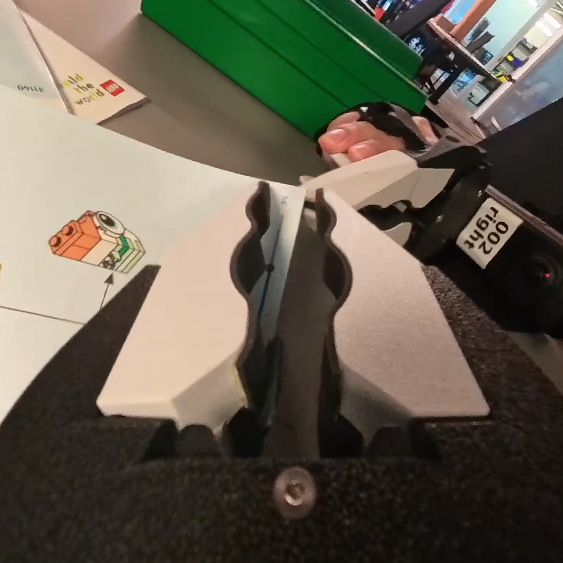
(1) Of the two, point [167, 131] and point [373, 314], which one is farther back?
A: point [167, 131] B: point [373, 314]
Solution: A: point [167, 131]
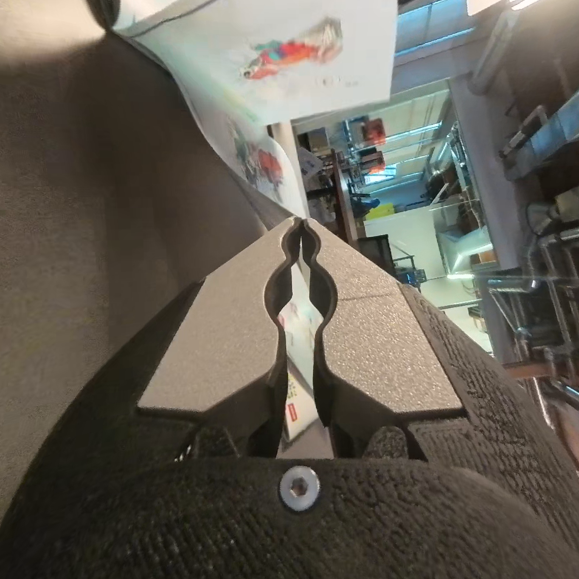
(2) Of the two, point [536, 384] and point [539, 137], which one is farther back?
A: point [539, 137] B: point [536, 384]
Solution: B: point [536, 384]
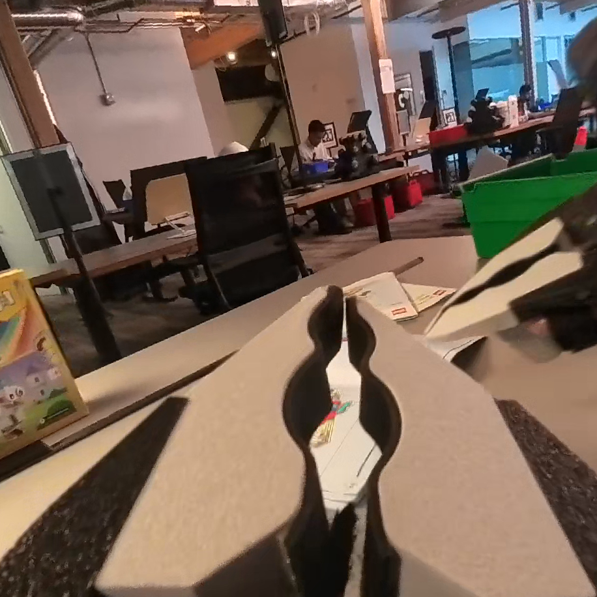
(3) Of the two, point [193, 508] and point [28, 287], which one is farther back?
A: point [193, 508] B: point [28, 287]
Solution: B: point [28, 287]
